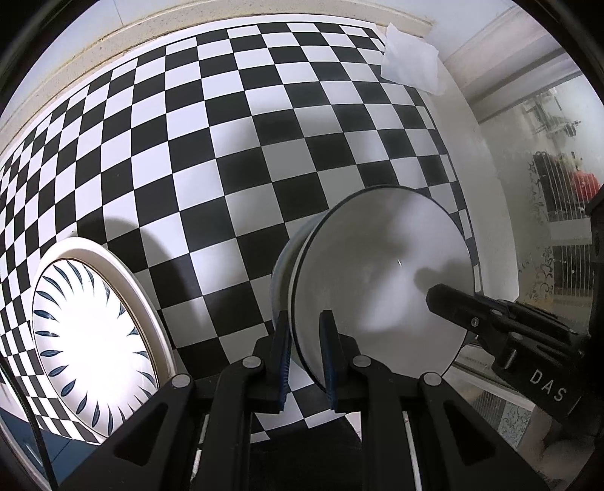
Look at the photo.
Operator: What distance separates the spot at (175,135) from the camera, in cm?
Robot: 18 centimetres from the camera.
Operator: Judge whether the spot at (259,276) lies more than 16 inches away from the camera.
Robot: no
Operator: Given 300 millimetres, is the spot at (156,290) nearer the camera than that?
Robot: yes
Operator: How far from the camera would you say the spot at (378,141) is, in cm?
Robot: I'd estimate 22 centimetres.
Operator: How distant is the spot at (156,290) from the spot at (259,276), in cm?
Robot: ~10 centimetres
